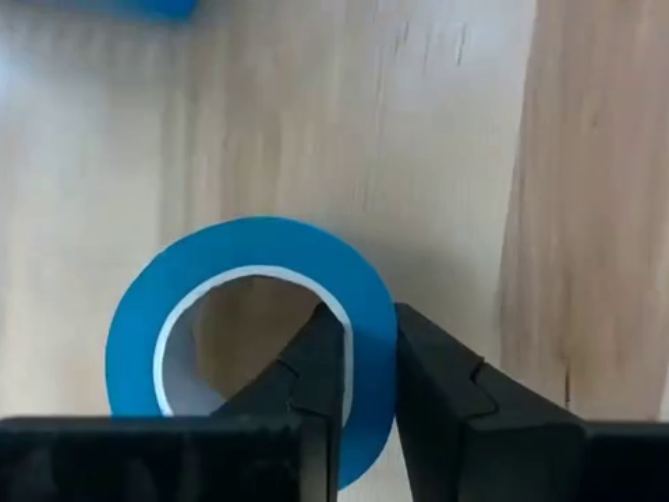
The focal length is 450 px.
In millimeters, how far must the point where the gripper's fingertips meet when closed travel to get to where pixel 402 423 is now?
26

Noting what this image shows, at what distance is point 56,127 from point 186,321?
6.7 cm

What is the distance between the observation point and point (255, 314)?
11.3 cm

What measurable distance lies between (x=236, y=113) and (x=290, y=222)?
4.1cm

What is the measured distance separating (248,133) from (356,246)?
0.129ft

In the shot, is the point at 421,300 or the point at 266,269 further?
the point at 421,300

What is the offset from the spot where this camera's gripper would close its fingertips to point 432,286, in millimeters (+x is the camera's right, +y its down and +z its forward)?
(17, -12, 5)

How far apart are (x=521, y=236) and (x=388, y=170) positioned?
0.120 feet

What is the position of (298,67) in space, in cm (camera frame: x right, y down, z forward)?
(-0.9, -4.5, 11.2)

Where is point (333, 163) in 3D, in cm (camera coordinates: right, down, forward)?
(0.0, -2.2, 11.3)

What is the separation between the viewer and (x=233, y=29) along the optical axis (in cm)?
11.2

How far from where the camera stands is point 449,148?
11.1 cm

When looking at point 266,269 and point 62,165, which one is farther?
point 62,165

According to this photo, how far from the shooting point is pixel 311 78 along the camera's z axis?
0.11 m

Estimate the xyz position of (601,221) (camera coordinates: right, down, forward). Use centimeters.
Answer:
(6.4, -0.7, 11.0)

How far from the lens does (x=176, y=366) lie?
0.317 ft

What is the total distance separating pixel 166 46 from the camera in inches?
4.46

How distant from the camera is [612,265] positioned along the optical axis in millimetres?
111

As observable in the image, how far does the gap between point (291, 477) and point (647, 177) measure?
0.11m

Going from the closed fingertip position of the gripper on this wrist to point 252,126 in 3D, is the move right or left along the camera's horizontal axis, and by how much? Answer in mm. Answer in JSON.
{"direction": "left", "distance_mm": 28}

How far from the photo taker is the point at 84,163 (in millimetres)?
117

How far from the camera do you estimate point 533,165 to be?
110 mm

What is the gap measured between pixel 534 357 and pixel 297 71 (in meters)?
0.09

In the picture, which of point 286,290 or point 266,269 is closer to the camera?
point 266,269
